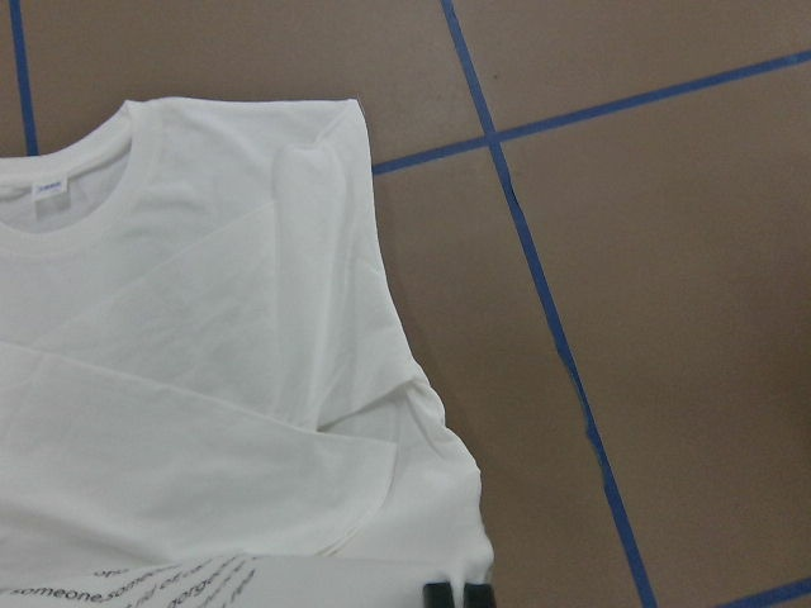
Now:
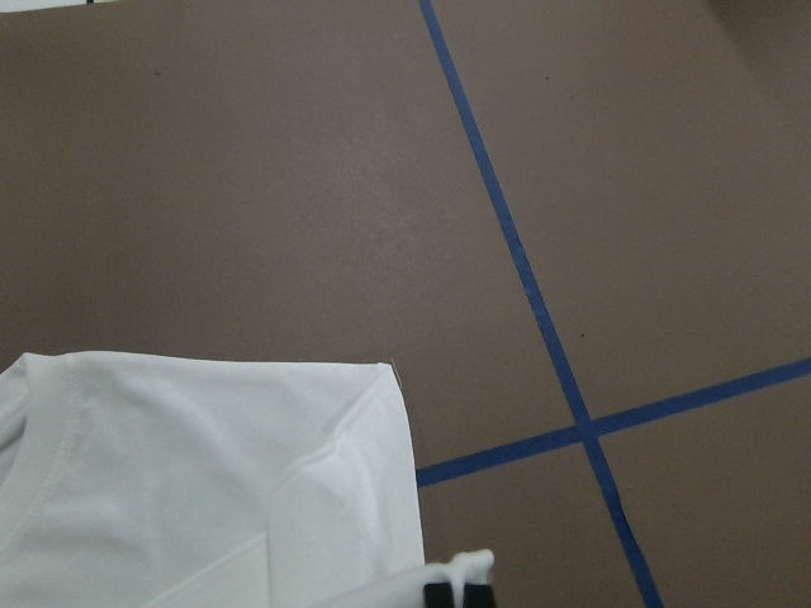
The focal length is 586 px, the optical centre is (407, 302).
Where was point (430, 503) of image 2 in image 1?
[381, 182]
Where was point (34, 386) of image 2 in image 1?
[134, 120]
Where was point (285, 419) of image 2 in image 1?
[288, 136]
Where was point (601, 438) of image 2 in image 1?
[502, 143]
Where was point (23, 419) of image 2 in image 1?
[129, 139]
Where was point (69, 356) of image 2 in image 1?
[152, 101]
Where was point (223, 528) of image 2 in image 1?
[252, 197]
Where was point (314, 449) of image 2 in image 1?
[307, 152]
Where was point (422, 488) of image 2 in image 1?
[376, 174]
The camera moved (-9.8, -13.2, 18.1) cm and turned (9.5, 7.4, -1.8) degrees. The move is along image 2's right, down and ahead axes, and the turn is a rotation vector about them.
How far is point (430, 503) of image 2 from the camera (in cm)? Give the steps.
Same point in image 1: (381, 182)
Lens distortion: small
Corrected for the turn = (381, 182) rotated by (-9.5, -7.4, 1.8) degrees = (308, 278)
Disparity in y = 278 − 503 = -225 px
Pixels from centre = 278 − 302 = -24 px
Depth = (focal length × move down − pixels from centre × move ahead) / disparity = (586 × (-13.2) − (-24) × 18.1) / (-225) = (-7735.2 − (-434.4)) / (-225) = -7300.8 / (-225) = 32.4 cm
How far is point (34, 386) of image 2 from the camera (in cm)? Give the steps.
Same point in image 1: (134, 120)
Lens distortion: small
Corrected for the turn = (134, 120) rotated by (-9.5, -7.4, 1.8) degrees = (53, 204)
Disparity in y = 204 − 386 = -182 px
Pixels from centre = 204 − 302 = -98 px
Depth = (focal length × move down − pixels from centre × move ahead) / disparity = (586 × (-13.2) − (-98) × 18.1) / (-182) = (-7735.2 − (-1773.8)) / (-182) = -5961.4 / (-182) = 32.8 cm
